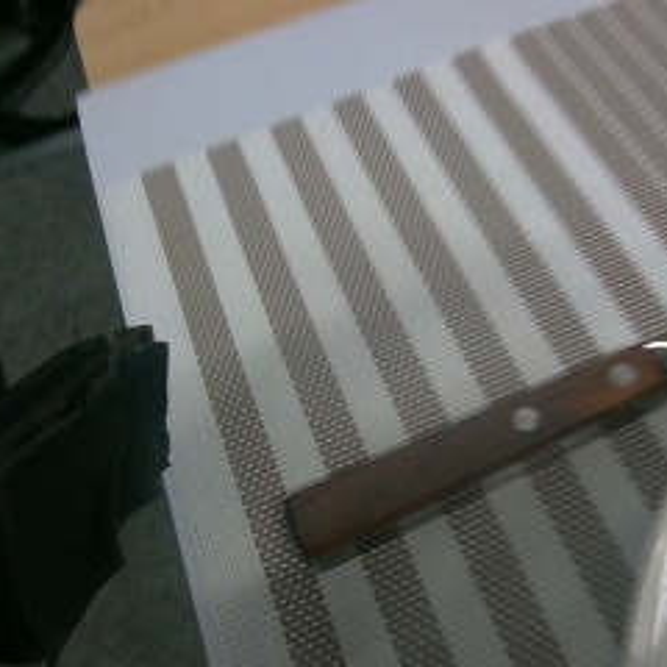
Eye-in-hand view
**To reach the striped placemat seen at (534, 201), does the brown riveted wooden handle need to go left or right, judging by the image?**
right

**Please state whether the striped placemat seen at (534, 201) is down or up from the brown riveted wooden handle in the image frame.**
up

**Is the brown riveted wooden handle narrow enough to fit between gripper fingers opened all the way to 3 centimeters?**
Yes.

